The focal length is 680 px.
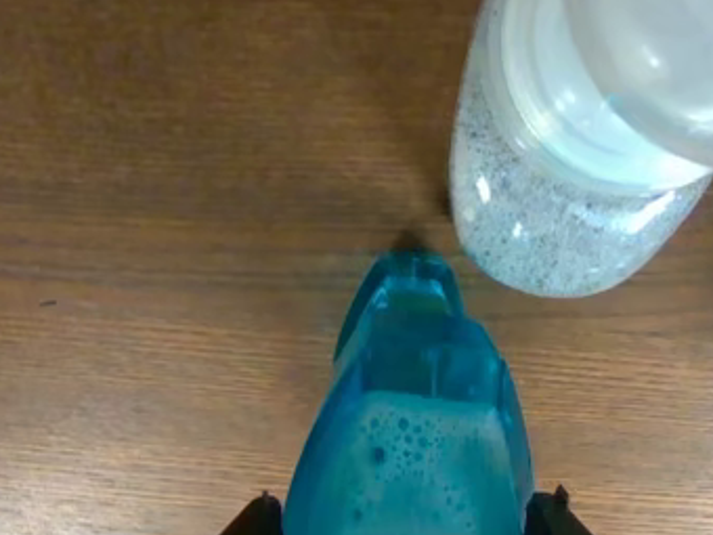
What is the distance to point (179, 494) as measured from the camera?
0.796 feet

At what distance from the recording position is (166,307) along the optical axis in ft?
0.768

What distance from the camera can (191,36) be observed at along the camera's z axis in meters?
0.222

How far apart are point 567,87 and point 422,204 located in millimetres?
131

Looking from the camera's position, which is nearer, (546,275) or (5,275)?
(546,275)

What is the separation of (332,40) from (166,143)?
6.3cm

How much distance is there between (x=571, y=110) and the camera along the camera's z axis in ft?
0.288

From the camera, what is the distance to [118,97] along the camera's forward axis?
0.746ft

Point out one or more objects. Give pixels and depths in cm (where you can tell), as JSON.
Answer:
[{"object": "clear pump bottle", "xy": [659, 101]}, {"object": "blue Listerine mouthwash bottle", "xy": [409, 445], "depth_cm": 9.8}]

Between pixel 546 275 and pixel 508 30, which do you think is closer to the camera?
pixel 508 30

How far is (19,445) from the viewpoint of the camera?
24.9 cm

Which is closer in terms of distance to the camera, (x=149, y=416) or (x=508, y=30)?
(x=508, y=30)

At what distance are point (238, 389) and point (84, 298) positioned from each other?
6.0cm

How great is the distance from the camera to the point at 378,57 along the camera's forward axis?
0.700ft

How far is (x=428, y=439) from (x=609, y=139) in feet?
0.161

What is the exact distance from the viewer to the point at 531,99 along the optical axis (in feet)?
0.299

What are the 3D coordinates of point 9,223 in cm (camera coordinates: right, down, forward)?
(-11.6, -1.5, 23.8)

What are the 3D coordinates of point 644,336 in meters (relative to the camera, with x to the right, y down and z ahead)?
(0.094, 0.022, 0.213)
